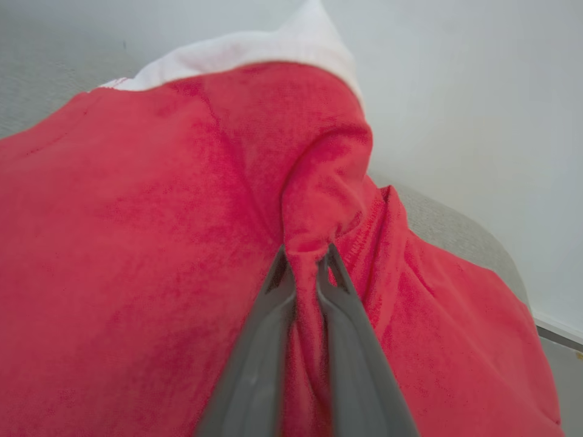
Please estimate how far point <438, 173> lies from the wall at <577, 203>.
around 190 mm
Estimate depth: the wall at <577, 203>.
around 360 mm
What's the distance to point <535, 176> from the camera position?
around 357 mm
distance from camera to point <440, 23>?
around 292 mm
